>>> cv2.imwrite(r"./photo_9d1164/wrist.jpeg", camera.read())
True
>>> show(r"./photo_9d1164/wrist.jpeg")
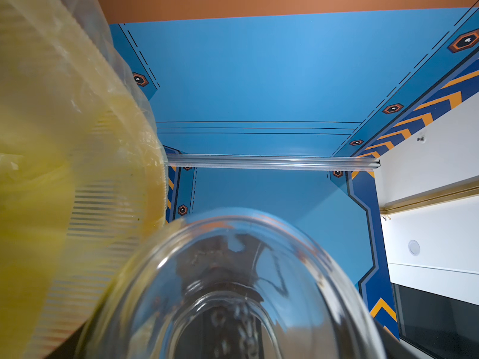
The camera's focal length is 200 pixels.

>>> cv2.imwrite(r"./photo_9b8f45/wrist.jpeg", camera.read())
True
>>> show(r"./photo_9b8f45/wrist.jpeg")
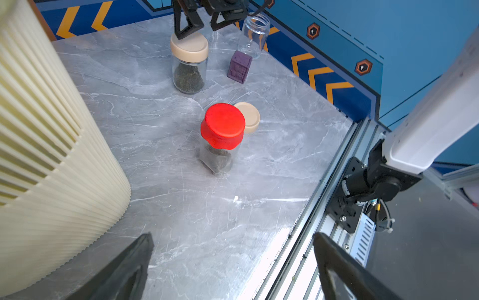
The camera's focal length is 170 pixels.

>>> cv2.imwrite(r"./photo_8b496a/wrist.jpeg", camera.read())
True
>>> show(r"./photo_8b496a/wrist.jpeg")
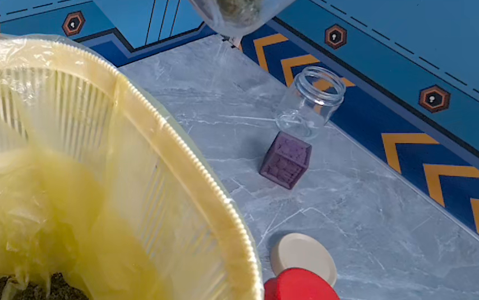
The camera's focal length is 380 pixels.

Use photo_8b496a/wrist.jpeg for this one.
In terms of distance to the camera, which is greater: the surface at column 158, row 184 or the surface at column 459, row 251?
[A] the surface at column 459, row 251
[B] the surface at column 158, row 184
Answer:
[A] the surface at column 459, row 251
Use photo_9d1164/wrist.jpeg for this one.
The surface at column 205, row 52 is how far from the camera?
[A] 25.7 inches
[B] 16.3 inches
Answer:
[B] 16.3 inches
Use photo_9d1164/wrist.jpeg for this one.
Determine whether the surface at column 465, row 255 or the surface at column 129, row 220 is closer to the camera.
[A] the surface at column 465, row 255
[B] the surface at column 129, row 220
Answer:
[B] the surface at column 129, row 220
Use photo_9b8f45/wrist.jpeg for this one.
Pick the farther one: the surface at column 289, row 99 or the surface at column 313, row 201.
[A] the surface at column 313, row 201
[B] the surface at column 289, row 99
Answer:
[B] the surface at column 289, row 99
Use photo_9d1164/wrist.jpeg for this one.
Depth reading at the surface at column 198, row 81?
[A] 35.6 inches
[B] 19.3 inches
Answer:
[B] 19.3 inches
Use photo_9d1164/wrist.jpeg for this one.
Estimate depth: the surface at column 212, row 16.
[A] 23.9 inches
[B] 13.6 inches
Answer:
[B] 13.6 inches
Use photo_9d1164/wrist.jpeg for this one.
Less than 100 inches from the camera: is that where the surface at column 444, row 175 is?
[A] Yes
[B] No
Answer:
[A] Yes
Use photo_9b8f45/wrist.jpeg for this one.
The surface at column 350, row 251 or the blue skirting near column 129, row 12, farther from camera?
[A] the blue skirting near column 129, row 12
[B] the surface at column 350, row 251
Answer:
[A] the blue skirting near column 129, row 12
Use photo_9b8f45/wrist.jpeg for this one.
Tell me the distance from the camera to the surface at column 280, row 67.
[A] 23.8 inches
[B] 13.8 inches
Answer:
[A] 23.8 inches
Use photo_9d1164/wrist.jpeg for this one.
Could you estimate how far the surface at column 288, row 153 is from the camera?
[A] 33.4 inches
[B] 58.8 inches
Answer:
[A] 33.4 inches
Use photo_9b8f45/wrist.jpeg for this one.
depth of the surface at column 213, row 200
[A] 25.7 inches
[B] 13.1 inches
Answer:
[B] 13.1 inches
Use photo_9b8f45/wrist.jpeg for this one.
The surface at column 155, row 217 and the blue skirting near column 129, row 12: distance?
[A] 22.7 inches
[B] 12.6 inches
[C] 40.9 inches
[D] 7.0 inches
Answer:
[A] 22.7 inches
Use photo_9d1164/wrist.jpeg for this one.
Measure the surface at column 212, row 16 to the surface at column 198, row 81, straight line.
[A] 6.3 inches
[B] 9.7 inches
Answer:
[A] 6.3 inches
